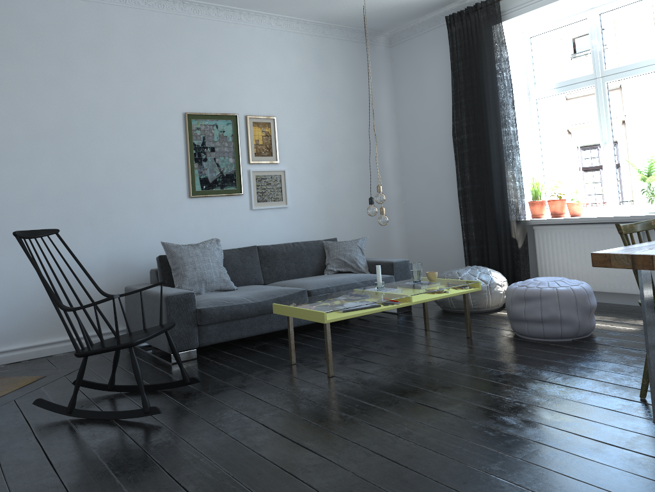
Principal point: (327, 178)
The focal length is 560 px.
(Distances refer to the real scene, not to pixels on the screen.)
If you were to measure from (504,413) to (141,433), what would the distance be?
1703mm

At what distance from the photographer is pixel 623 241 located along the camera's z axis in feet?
8.83

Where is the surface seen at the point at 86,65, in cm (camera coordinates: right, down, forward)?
(-210, -99, 490)

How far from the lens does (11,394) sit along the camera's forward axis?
348 cm

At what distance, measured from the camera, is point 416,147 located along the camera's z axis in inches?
265

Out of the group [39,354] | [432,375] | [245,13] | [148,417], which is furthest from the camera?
[245,13]

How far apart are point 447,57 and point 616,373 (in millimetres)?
4056

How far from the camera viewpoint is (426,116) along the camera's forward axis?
259 inches

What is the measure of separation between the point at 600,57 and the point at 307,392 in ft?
13.9

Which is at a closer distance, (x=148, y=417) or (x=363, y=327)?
(x=148, y=417)

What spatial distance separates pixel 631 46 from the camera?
5.15m

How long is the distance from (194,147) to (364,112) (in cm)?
220

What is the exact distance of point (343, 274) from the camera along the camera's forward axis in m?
5.32

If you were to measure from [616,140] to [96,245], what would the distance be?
4.79m

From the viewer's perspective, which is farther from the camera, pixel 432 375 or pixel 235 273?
pixel 235 273

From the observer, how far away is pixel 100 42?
499 cm

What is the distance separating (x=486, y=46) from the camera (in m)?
5.68

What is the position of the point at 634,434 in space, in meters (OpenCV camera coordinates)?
(1.24, 1.03, 2.27)

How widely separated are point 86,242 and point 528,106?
455 cm

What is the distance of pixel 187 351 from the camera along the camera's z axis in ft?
13.2

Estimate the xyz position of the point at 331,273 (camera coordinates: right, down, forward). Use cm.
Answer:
(3, 92, 549)

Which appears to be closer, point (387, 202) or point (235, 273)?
point (235, 273)

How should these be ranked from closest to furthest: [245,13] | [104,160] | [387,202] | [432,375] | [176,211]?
[432,375] < [104,160] < [176,211] < [245,13] < [387,202]
